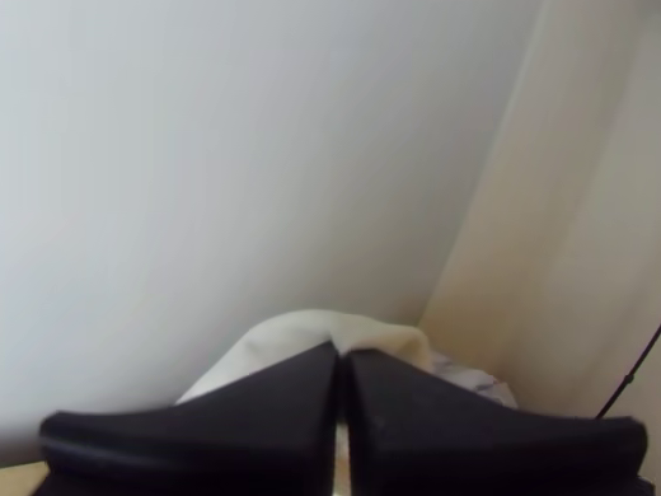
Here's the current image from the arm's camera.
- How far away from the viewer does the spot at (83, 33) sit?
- 35.4 cm
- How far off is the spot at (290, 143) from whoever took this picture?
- 59.2 cm
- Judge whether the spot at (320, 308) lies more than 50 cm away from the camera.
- Yes
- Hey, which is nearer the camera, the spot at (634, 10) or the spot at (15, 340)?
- The spot at (15, 340)
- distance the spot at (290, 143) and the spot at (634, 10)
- 154.6 cm
